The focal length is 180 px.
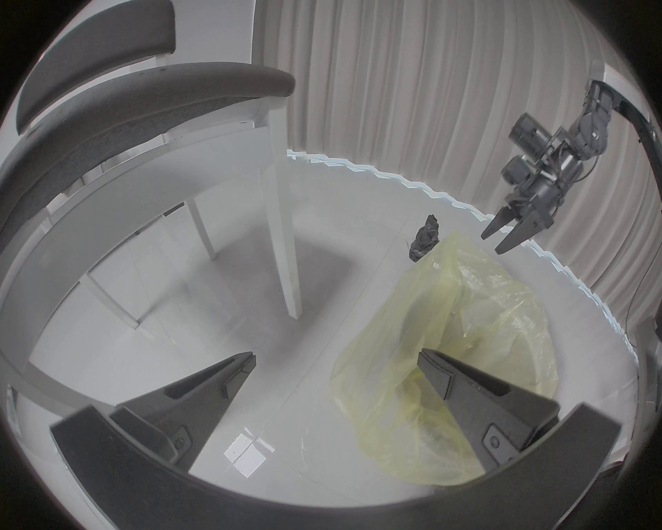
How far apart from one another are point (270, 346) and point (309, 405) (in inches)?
6.13

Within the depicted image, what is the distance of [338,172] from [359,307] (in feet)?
3.612

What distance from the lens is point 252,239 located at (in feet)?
2.059

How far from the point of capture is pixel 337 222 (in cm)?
73.7

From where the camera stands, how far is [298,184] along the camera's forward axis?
1.017 metres

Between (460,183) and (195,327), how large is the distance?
60.12 inches

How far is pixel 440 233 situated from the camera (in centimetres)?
76.3

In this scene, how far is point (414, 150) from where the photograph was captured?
1020 millimetres

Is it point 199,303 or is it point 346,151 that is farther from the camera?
point 346,151

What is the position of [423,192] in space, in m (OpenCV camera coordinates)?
(0.653, -0.525, 1.125)

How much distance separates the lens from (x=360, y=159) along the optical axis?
127.0cm

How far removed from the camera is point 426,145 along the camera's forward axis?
37.78 inches

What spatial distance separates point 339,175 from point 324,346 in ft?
3.767

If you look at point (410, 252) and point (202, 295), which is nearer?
point (202, 295)

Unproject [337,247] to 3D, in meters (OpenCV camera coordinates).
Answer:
(0.021, -0.064, 0.625)

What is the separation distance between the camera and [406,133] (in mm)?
1001

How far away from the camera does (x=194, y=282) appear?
47.2 cm

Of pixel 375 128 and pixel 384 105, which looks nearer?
pixel 384 105

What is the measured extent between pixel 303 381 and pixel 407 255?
524 mm

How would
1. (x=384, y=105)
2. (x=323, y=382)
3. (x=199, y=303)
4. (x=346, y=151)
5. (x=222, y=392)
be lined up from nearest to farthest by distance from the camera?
(x=222, y=392) → (x=323, y=382) → (x=199, y=303) → (x=384, y=105) → (x=346, y=151)

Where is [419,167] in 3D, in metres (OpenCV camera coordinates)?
(0.615, -0.689, 1.079)

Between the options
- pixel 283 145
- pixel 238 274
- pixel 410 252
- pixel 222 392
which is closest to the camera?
pixel 222 392
